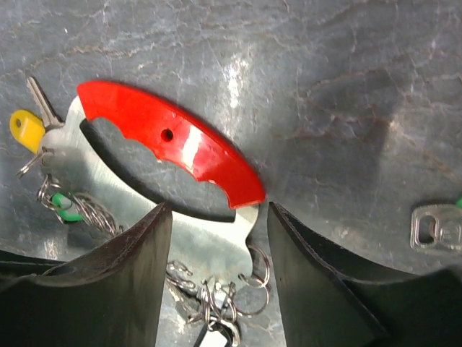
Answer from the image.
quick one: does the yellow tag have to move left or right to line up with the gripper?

Right.

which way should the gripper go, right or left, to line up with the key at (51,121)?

Left.

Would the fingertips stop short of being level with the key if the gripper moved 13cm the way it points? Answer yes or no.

No.

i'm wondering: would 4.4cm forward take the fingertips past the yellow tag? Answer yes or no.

No.

